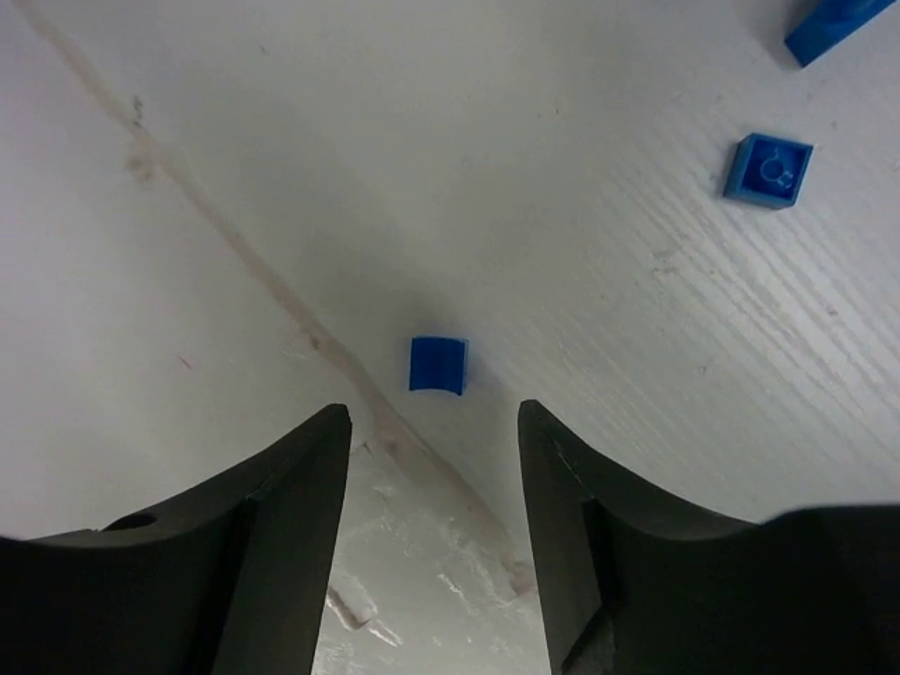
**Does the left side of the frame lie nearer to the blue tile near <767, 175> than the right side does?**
No.

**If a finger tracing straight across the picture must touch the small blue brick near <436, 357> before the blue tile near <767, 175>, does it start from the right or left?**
Left.

